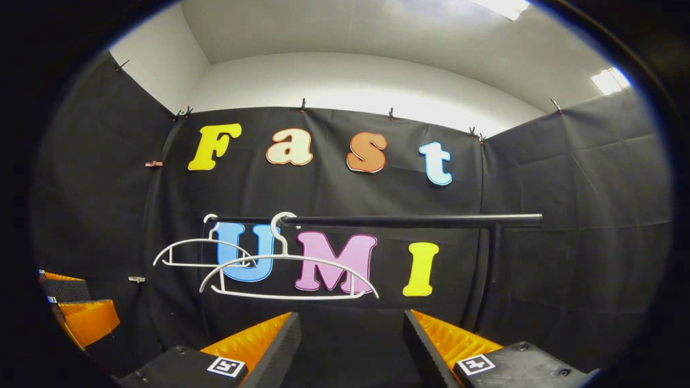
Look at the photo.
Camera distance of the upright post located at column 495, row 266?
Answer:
17.9 centimetres
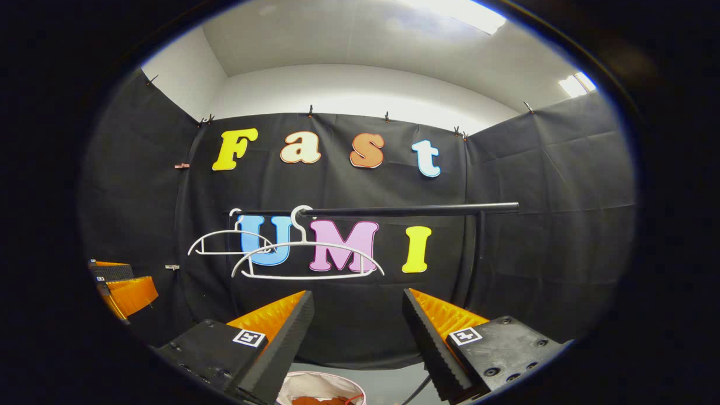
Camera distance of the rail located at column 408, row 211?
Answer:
28.4 centimetres
